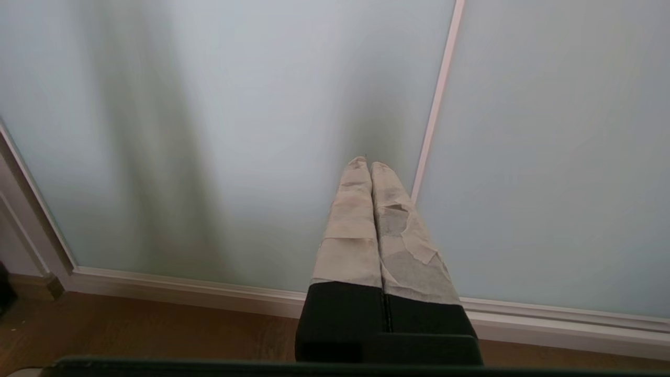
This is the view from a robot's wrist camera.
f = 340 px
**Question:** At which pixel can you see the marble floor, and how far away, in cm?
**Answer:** No marble floor in view, so I can't say.

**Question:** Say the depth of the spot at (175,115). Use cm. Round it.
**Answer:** 62 cm.

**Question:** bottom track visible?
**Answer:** Yes.

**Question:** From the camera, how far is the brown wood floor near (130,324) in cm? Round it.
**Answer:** 88 cm.

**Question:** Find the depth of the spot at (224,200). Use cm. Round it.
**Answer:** 73 cm.

